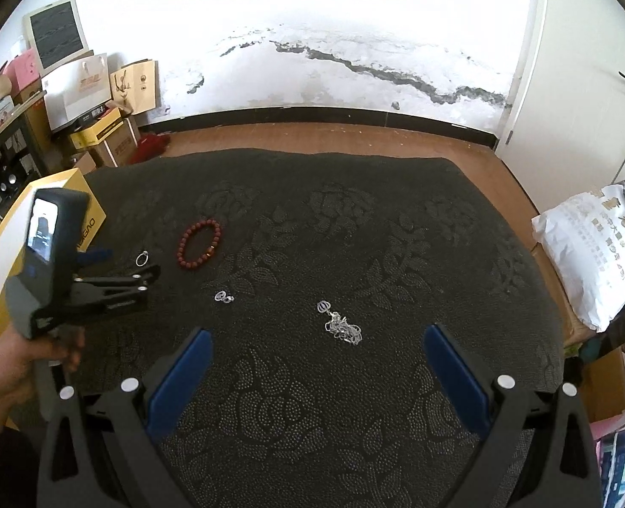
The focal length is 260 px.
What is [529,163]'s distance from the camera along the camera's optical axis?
1.034 meters

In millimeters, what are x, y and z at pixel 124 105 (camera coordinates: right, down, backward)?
(-1150, -905, -1083)

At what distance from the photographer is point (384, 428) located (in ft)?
0.583

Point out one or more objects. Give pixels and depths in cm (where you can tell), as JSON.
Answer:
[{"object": "bracelet", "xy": [200, 243]}, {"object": "tangled silver chain", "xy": [342, 326]}, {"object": "white door", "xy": [595, 83]}, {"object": "ring", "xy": [143, 258]}, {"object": "cracked white wall", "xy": [339, 45], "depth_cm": 105.5}]

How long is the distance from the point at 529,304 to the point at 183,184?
20.99 inches

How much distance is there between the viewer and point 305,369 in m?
0.213

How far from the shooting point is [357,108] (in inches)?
52.87

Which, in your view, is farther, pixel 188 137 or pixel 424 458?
pixel 188 137

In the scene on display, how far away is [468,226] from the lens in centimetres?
32.1

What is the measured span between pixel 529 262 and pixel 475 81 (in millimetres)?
1473

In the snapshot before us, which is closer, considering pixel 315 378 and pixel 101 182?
pixel 315 378

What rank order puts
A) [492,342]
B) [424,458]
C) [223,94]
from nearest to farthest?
[424,458] < [492,342] < [223,94]

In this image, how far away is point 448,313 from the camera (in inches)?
9.55

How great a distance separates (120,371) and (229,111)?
5.166ft

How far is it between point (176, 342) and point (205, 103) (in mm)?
1592

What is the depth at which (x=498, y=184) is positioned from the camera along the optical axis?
113.1 cm

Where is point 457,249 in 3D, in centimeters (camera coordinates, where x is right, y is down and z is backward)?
(18.3, -0.6, -29.5)

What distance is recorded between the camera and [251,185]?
366 millimetres
